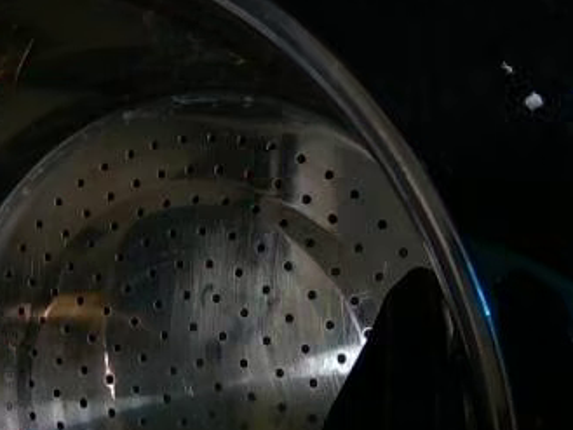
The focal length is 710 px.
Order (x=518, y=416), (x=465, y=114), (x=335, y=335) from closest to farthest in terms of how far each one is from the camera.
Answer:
(x=518, y=416) < (x=335, y=335) < (x=465, y=114)

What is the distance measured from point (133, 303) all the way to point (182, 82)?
4.9cm

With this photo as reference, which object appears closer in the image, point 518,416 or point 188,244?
point 518,416

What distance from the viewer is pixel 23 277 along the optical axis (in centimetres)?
17.2

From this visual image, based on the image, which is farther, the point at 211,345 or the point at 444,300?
the point at 211,345

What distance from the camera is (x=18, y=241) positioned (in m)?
0.172

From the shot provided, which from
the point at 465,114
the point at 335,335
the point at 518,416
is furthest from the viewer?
the point at 465,114

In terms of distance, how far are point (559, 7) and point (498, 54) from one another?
0.93 inches

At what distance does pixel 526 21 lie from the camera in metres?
0.217

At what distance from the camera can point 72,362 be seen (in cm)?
16.7

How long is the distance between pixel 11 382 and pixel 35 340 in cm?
1.2

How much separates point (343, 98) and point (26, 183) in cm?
11.1

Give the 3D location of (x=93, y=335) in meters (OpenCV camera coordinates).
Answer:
(-0.042, 0.026, 0.165)

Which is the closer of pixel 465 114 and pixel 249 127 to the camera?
pixel 249 127

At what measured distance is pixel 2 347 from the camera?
17.4 cm

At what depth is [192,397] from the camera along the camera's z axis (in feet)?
0.505

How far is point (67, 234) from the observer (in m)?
0.167

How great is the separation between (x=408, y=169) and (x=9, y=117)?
105 millimetres

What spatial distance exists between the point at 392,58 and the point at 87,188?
12.0 centimetres

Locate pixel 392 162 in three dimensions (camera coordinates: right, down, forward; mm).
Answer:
(12, -6, 78)

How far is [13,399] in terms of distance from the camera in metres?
0.173

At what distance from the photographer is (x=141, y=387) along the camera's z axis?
15.9cm

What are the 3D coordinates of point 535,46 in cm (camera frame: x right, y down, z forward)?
(7.8, -5.3, 21.3)
